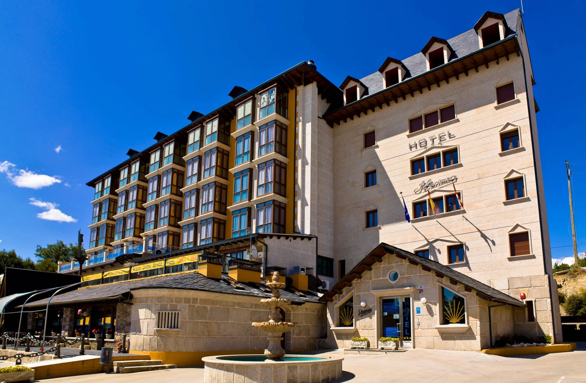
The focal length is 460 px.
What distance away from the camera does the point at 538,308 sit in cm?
2517

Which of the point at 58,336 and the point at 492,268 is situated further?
the point at 492,268

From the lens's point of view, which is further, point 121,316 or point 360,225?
point 360,225

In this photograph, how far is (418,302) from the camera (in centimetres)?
2292

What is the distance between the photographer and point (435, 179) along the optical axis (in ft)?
105

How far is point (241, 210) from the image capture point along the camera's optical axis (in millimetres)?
39562

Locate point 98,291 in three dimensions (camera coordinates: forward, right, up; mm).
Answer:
(28344, -12096, -6193)

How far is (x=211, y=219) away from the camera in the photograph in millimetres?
41562

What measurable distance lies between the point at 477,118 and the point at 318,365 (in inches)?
873

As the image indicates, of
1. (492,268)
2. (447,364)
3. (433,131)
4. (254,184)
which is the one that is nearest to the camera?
(447,364)

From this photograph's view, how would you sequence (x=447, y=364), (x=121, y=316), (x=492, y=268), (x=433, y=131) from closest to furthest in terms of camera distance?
(x=447, y=364)
(x=121, y=316)
(x=492, y=268)
(x=433, y=131)

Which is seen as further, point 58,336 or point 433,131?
point 433,131

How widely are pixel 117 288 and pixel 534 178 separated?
25492 mm

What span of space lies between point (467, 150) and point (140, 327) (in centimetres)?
2304

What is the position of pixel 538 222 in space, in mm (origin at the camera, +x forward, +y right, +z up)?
(26281, 14145, -1802)

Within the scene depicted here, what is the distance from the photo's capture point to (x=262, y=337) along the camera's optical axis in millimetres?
24875

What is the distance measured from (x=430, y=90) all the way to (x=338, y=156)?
933 cm

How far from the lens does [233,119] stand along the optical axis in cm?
4438

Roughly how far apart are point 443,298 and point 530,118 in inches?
534

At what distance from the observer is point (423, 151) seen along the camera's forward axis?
33.1m

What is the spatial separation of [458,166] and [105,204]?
4666 centimetres

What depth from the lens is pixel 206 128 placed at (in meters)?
45.2

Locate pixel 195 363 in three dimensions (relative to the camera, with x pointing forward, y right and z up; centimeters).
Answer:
(2127, -457, -801)
